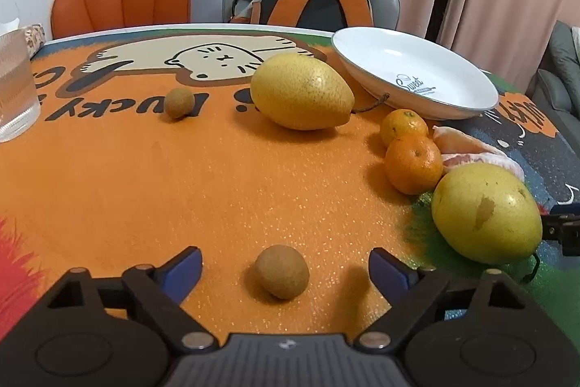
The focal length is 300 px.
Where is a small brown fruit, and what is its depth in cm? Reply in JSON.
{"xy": [281, 269], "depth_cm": 14.1}
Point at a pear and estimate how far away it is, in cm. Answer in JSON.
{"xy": [297, 91], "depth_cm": 21.1}
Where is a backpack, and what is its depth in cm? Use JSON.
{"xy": [322, 3], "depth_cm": 63.9}
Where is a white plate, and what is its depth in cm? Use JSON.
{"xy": [426, 78], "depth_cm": 34.9}
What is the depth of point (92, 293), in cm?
7.1
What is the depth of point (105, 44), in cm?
38.9
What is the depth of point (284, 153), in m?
0.231
